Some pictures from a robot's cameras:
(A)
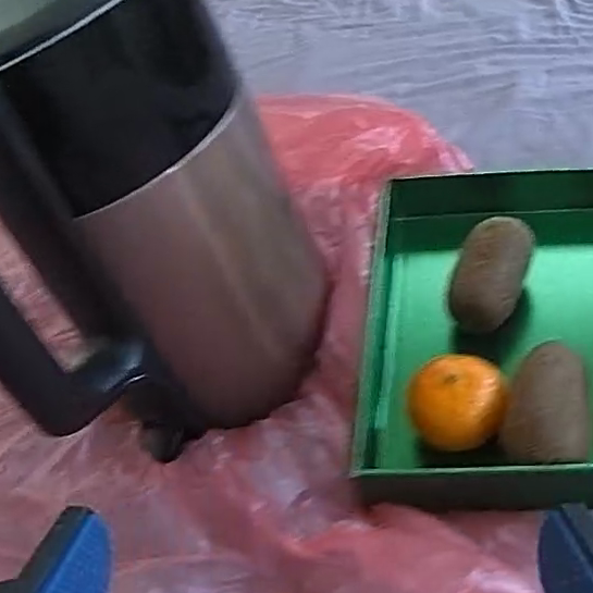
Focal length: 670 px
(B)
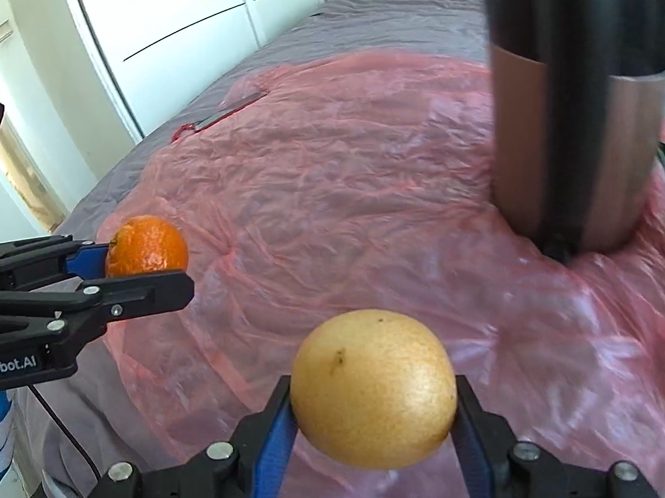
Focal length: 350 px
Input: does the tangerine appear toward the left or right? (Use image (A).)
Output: Right.
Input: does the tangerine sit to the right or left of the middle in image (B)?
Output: Left.
